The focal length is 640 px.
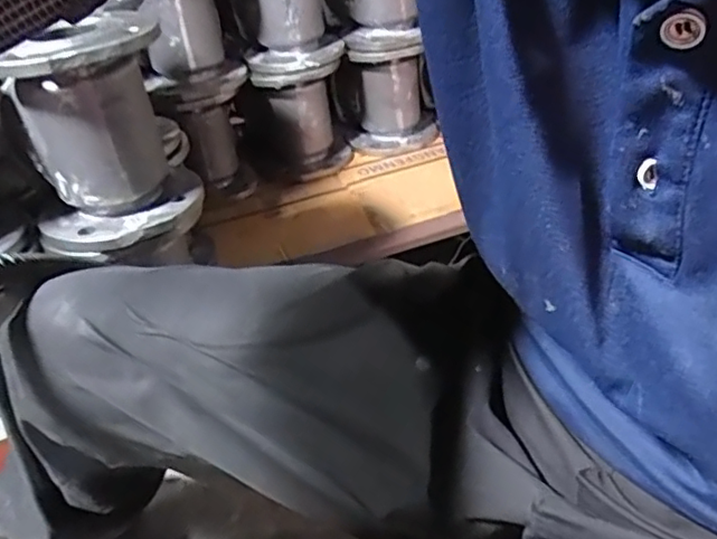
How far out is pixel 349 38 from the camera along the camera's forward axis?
1.136 meters

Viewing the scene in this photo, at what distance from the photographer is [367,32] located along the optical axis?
3.714ft

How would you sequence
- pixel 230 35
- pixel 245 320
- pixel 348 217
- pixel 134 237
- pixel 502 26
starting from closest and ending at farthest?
pixel 502 26
pixel 245 320
pixel 134 237
pixel 348 217
pixel 230 35

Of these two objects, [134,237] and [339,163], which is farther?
[339,163]

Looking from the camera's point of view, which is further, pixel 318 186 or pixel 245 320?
pixel 318 186

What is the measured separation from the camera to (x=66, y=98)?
600mm

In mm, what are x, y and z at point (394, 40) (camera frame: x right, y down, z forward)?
(64, -406, 1133)

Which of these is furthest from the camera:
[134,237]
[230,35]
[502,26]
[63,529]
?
[230,35]

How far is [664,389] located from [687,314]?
2.9 cm

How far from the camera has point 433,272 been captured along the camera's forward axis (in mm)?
455

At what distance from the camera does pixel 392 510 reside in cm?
41.7

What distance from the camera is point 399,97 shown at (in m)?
1.183

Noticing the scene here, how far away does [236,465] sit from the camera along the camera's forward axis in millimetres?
414

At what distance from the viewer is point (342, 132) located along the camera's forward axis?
4.281 feet

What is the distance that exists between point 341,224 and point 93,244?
462mm

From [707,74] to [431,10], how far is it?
0.294 ft

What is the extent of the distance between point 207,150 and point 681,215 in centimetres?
98.1

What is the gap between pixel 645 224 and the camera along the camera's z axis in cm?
21.3

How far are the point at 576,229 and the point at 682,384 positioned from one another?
6.3cm

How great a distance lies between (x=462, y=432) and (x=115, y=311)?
228 millimetres

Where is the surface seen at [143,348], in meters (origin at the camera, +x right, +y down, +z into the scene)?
(-0.134, 0.049, 0.397)

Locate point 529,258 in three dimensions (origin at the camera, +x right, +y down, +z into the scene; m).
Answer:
(0.064, -0.004, 0.240)

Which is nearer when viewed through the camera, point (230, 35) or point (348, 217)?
point (348, 217)
